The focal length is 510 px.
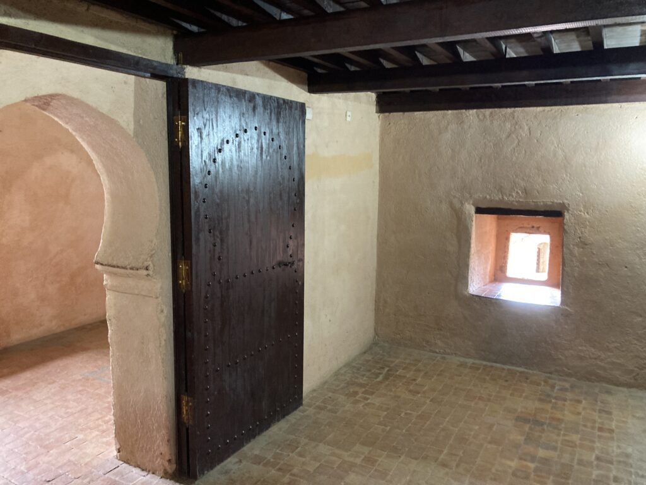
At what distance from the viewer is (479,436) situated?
469 centimetres

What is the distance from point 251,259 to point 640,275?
13.9ft

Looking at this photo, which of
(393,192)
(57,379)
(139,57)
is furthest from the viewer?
(393,192)

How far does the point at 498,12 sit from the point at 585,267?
4.06m

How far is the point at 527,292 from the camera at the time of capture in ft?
22.2

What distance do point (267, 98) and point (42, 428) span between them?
3.64 metres

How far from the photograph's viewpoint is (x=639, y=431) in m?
4.79

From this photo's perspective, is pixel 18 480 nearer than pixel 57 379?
Yes

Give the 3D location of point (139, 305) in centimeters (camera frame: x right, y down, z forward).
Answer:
(-141, 48, 396)

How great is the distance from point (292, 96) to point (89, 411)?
12.1 feet

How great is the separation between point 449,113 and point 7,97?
16.2ft

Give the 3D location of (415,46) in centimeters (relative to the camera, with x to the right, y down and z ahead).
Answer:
(80, -169, 443)

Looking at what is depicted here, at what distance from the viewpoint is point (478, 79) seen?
4.54 m

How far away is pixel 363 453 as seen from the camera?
4379mm

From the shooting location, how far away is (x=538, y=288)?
23.0 feet

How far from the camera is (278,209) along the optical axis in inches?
182

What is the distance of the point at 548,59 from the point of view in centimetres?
433

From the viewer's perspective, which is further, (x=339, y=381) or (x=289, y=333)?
(x=339, y=381)

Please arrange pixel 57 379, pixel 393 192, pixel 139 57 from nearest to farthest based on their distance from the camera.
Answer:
pixel 139 57 < pixel 57 379 < pixel 393 192

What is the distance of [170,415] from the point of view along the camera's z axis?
3969 mm

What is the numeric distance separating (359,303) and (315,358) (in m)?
1.23

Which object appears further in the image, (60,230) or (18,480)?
(60,230)

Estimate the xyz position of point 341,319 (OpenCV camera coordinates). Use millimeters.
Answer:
(225, 928, 6223)
